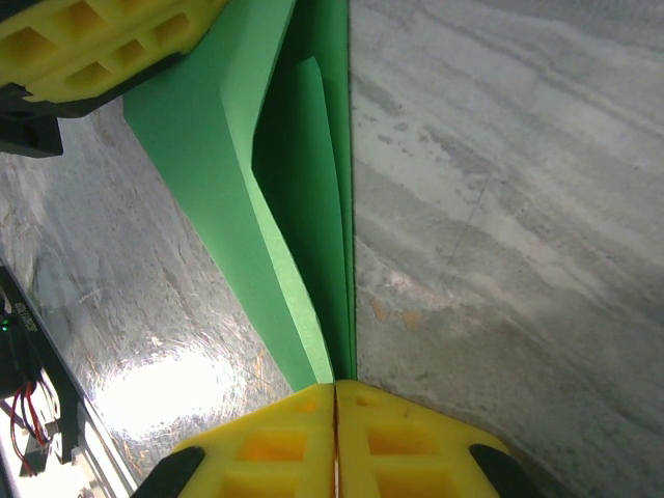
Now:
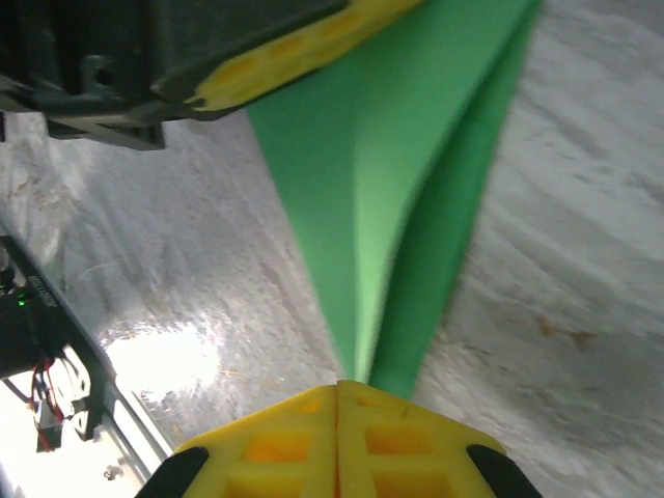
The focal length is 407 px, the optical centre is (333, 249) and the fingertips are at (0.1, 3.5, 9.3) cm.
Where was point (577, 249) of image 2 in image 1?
[391, 218]
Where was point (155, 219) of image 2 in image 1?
[90, 235]
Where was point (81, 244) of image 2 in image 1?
[47, 267]
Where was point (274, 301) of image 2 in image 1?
[176, 306]
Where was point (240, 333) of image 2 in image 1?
[158, 342]
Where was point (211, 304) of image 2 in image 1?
[135, 315]
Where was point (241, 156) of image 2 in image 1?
[139, 163]
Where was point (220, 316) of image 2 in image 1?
[142, 327]
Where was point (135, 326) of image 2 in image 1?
[89, 344]
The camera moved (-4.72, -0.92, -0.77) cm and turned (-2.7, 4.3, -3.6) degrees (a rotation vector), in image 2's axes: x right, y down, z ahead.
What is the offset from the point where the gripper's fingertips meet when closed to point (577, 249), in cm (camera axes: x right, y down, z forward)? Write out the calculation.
In image 1: (391, 218)
Lens distortion: small
Without the rotation = (391, 218) rotated by (2.7, -4.3, 3.6) degrees = (363, 202)
Disparity in x = 363 − 577 = -214 px
Pixels from centre = 363 − 333 = 30 px
Depth = (focal length × move right − pixels from centre × move ahead) / disparity = (407 × (-4.72) − 30 × (-0.77)) / (-214) = (-1921.04 − (-23.1)) / (-214) = -1897.94 / (-214) = 8.9 cm
Right of the camera = (x − centre x) × depth / focal length = (577 − 333) × 8.9 / 407 = 5.3 cm
Down from the camera = (y − centre y) × depth / focal length = (249 − 249) × 8.9 / 407 = 0.0 cm
Offset = (right, down, depth) − fingertips = (5.3, 0.0, 8.9) − (0.1, 3.5, 9.3) = (5.2, -3.5, -0.4) cm
Between the fingers? no
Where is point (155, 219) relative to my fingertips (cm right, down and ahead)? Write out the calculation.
In image 1: (90, 235)
Lens distortion: small
Without the rotation = (90, 235) rotated by (2.7, -4.3, 3.6) degrees = (48, 198)
Disparity in x = 48 − 155 = -107 px
Pixels from centre = 48 − 333 = -285 px
Depth = (focal length × move right − pixels from centre × move ahead) / disparity = (407 × (-4.72) − (-285) × (-0.77)) / (-107) = (-1921.04 − 219.45) / (-107) = -2140.49 / (-107) = 20.0 cm
Right of the camera = (x − centre x) × depth / focal length = (155 − 333) × 20.0 / 407 = -8.7 cm
Down from the camera = (y − centre y) × depth / focal length = (219 − 249) × 20.0 / 407 = -1.5 cm
Offset = (right, down, depth) − fingertips = (-8.7, -1.5, 20.0) − (0.1, 3.5, 9.3) = (-8.8, -5.0, 10.7) cm
Between the fingers? no
